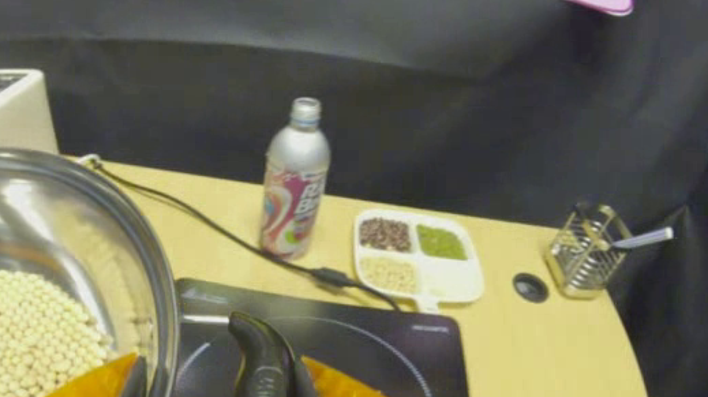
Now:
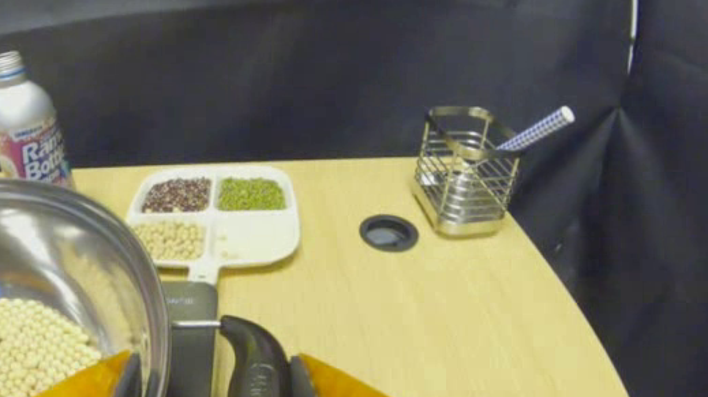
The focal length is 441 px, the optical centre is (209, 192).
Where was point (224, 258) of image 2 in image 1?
[435, 295]
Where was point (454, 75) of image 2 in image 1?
[576, 160]
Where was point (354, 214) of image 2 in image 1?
[508, 269]
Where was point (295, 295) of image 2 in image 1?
[480, 327]
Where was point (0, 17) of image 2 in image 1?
[217, 25]
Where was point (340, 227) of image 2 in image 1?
[500, 278]
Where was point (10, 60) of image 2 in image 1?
[310, 108]
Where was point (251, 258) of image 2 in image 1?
[453, 297]
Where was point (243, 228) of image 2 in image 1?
[442, 271]
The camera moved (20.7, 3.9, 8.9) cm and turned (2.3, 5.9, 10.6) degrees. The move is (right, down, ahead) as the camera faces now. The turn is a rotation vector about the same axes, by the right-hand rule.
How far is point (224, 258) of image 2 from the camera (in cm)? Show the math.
In image 1: (435, 295)
Lens distortion: too large to triangulate
Estimated depth ≈ 34.6 cm
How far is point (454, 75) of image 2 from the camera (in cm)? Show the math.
In image 1: (576, 160)
Lens distortion: too large to triangulate
Estimated depth ≈ 53.5 cm
